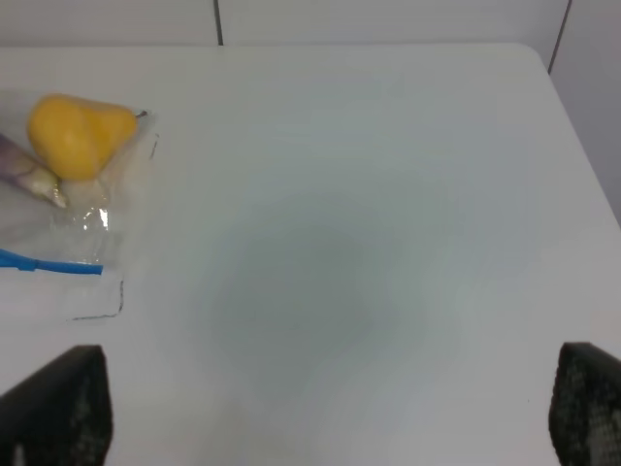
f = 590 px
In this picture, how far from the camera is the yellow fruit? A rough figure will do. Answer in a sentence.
By my estimate, the yellow fruit is 499 mm from the camera.
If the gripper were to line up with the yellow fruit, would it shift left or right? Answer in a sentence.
To center on the yellow fruit, the arm must translate left.
